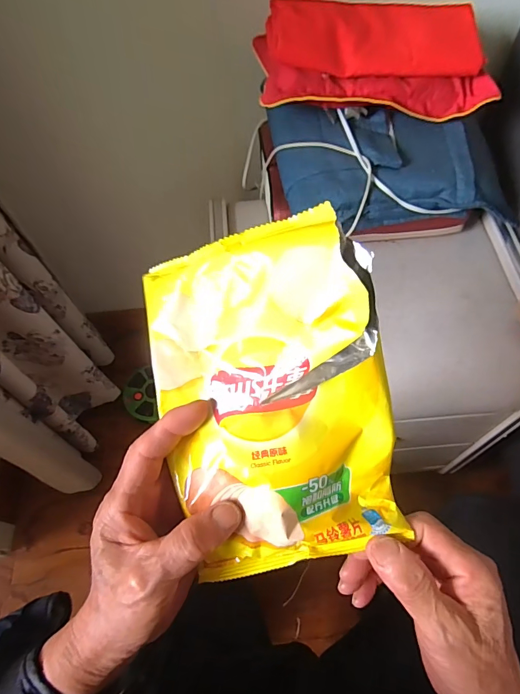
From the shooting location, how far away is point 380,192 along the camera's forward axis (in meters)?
0.535

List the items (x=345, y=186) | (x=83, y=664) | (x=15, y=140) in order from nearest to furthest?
(x=83, y=664) < (x=345, y=186) < (x=15, y=140)

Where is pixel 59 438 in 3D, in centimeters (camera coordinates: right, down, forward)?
(-40.6, 19.6, 79.8)

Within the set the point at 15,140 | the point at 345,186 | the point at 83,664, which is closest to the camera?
the point at 83,664

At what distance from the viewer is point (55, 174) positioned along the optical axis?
0.729 m

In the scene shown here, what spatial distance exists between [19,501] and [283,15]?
3.125 ft

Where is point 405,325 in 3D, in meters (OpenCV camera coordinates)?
(0.198, -0.021, 0.549)

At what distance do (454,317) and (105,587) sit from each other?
1.703 feet

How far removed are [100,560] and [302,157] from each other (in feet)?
1.680

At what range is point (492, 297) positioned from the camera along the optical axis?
0.564m

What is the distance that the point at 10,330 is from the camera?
69.8cm

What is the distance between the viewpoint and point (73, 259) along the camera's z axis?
84.4 centimetres

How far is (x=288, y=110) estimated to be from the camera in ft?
1.851

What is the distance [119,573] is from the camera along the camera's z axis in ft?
0.676

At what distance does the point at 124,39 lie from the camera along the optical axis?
655mm

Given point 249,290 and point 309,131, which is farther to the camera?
point 309,131

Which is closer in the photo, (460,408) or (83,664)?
(83,664)

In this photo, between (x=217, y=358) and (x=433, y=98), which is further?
(x=433, y=98)

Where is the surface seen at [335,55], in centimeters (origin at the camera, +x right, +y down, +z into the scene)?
(8.9, -32.7, 52.8)

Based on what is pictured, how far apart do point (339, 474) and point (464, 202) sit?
1.512 feet

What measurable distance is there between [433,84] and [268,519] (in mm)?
568

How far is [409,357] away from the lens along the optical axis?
1.734ft

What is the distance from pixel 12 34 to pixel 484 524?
817 millimetres
